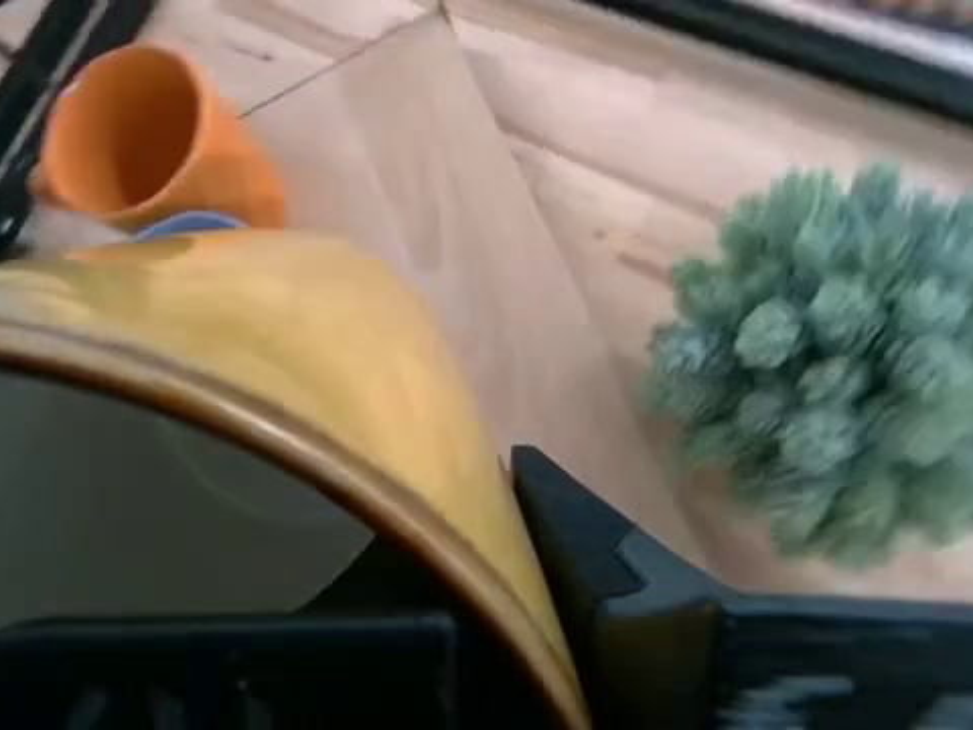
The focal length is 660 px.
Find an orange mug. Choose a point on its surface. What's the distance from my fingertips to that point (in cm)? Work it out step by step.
Where the fingertips would meet: pixel (490, 477), depth ~ 10.9 cm
Orange mug: pixel (151, 153), depth ~ 35.2 cm
Forward = object depth - fingertip depth = 35.2 - 10.9 = 24.3 cm
Right of the fingertips ~ -15.9 cm
Down from the fingertips ~ -13.3 cm
Total distance = sqrt(forward**2 + right**2 + down**2) = sqrt(24.3**2 + (-15.9)**2 + (-13.3)**2) = 31.9 cm
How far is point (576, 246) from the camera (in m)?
0.379
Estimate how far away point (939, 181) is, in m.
0.336
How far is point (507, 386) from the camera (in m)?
0.331
